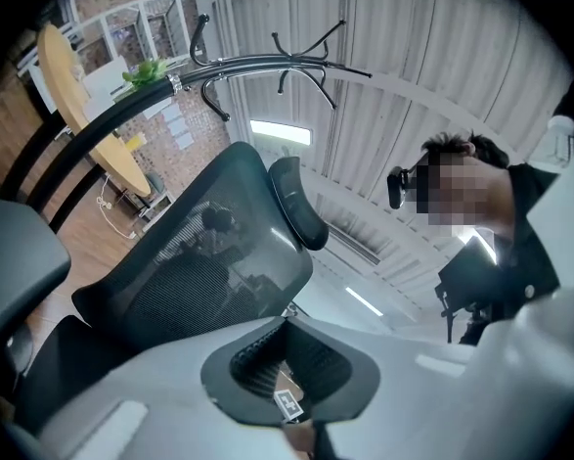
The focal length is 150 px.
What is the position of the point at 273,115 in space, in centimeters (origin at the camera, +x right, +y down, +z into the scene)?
(-21.8, -196.1, 219.7)

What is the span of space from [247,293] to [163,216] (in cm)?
26.4

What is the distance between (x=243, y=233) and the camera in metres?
0.349

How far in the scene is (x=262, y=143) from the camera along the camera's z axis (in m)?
2.817

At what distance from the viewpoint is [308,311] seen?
3770 mm

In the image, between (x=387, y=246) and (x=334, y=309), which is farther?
(x=334, y=309)

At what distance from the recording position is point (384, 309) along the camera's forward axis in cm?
309.3

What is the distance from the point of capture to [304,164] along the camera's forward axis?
2.701 m

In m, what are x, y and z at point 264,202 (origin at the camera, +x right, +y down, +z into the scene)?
(-0.062, -0.077, 0.401)

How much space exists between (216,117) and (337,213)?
3.032 meters

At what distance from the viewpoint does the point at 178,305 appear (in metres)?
0.220

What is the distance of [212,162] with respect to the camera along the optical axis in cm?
27.8

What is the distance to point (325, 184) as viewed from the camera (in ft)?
8.211

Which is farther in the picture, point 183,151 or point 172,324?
point 183,151

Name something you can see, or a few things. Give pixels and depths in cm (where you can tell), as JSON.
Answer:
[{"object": "coat rack", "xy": [286, 69]}, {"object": "backrest", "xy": [196, 251], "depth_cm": 25.5}]

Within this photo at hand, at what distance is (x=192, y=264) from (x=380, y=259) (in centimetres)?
329.3

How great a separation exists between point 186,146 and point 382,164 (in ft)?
10.394

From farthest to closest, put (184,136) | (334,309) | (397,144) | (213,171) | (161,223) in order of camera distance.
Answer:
(334,309)
(184,136)
(397,144)
(213,171)
(161,223)
